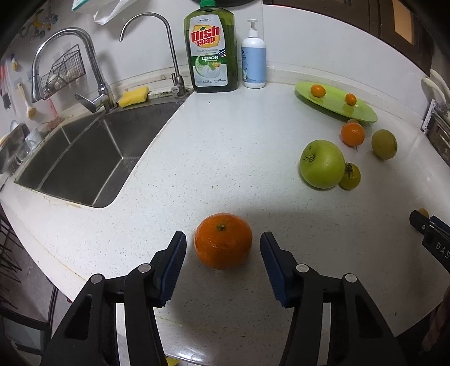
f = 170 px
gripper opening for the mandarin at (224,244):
3.9 cm
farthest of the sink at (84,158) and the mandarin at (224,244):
The sink
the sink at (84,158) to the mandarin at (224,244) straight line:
53.6 cm
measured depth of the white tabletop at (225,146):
21.9 cm
